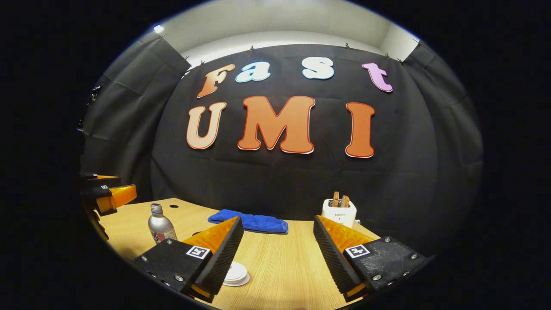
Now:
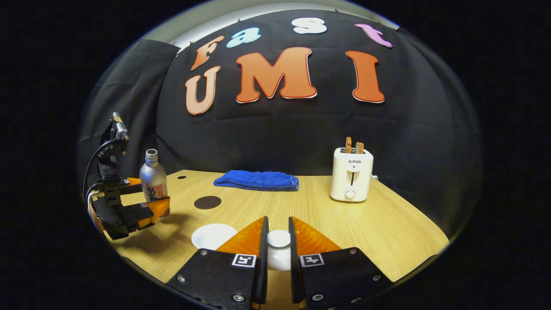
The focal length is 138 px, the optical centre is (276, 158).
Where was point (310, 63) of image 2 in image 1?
[312, 115]
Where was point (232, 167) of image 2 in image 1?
[225, 206]
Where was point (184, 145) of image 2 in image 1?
[179, 175]
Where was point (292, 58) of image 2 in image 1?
[296, 109]
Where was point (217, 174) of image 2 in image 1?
[210, 210]
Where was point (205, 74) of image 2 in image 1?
[211, 108]
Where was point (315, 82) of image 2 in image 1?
[313, 137]
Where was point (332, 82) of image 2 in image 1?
[328, 137]
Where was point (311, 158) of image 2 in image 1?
[300, 205]
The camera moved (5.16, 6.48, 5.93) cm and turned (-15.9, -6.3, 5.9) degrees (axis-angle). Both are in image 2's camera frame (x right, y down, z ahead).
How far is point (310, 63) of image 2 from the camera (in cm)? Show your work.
Match in image 1: (312, 115)
Lens distortion: too large to triangulate
Estimated depth ≈ 44.2 cm
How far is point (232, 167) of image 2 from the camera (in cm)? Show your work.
Match in image 1: (225, 206)
Lens distortion: too large to triangulate
Estimated depth ≈ 69.6 cm
